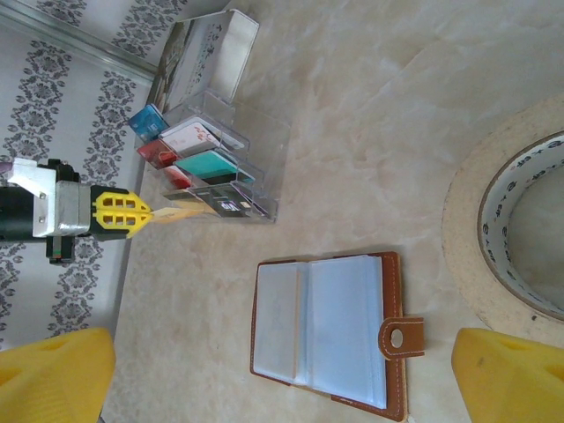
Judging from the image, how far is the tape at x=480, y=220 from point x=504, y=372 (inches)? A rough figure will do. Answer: I'd say 4 in.
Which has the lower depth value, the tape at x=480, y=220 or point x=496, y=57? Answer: The tape at x=480, y=220 is nearer the lens.
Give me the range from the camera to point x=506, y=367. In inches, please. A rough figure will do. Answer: Roughly 3 in.
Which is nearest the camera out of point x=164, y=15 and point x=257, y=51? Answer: Pretty sure it's point x=257, y=51.
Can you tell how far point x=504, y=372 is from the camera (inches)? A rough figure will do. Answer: 3 in from the camera.
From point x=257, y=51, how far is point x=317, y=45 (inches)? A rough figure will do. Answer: About 5 in apart.
